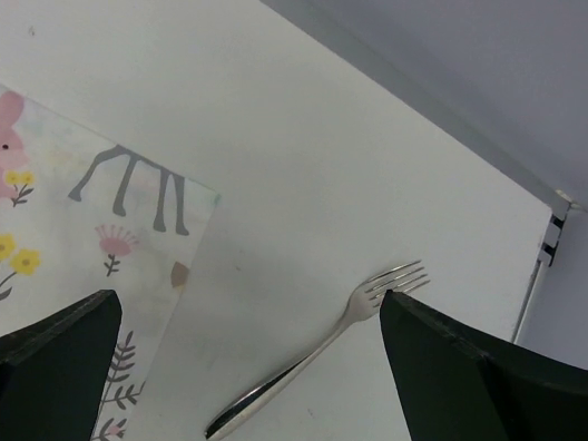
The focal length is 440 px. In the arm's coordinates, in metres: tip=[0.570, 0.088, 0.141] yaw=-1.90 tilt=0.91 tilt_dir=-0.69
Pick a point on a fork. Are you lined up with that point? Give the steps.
Fork: at (404, 278)
Where the gripper would land, going straight down: (163, 268)
Error right in the image ≈ 0.188 m
Error up in the image ≈ -0.016 m
Image right, in the arm's axes = (cos(yaw), sin(yaw)) = (cos(-1.90), sin(-1.90)) = (-0.323, -0.946)
Image up, in the arm's axes = (-sin(yaw), cos(yaw)) = (0.946, -0.323)
Move = error right × image right + error up × image up = 0.188 × (-0.323, -0.946) + (-0.016) × (0.946, -0.323) = (-0.076, -0.173) m
New position = tip + move = (0.570, 0.088) + (-0.076, -0.173) = (0.494, -0.085) m
Length of the move = √((-0.076)² + (-0.173)²) = 0.189 m
Lined up (within 0.02 m)? 0.189 ≥ 0.02, so no
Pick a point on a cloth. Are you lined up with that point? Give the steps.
Cloth: at (26, 213)
Where the gripper would land, going straight down: (163, 268)
Error right in the image ≈ -0.074 m
Error up in the image ≈ 0.033 m
Image right, in the arm's axes = (cos(yaw), sin(yaw)) = (cos(-1.90), sin(-1.90)) = (-0.323, -0.946)
Image up, in the arm's axes = (-sin(yaw), cos(yaw)) = (0.946, -0.323)
Move = error right × image right + error up × image up = -0.074 × (-0.323, -0.946) + 0.033 × (0.946, -0.323) = (0.055, 0.059) m
New position = tip + move = (0.570, 0.088) + (0.055, 0.059) = (0.625, 0.147) m
Length of the move = √(0.055² + 0.059²) = 0.081 m
Lined up (within 0.02 m)? 0.081 ≥ 0.02, so no
